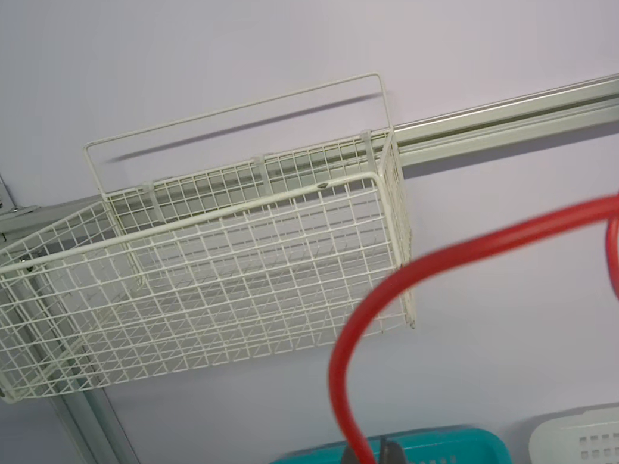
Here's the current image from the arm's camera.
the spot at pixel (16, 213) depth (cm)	44
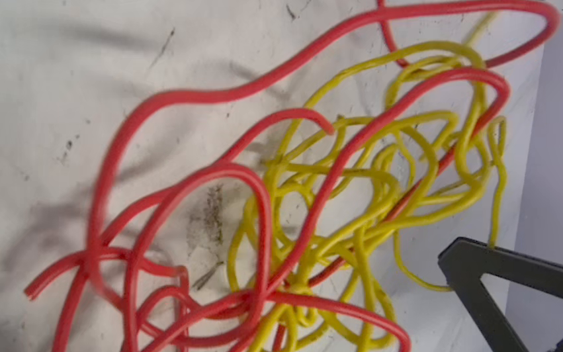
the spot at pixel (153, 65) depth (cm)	12
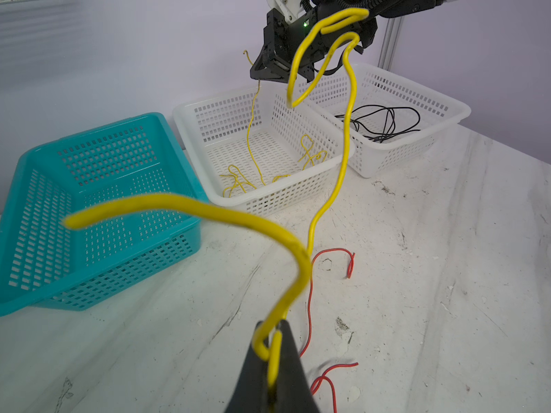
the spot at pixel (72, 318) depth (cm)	34
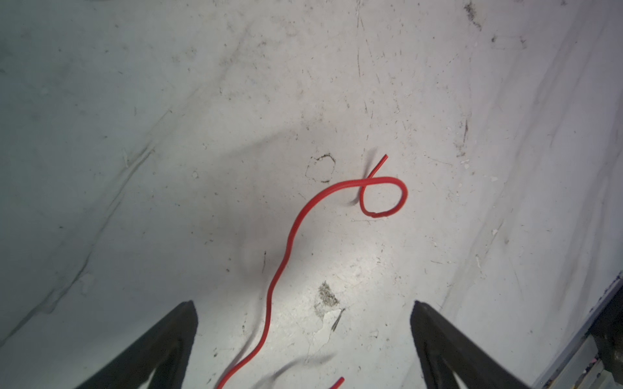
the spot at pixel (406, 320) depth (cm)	17
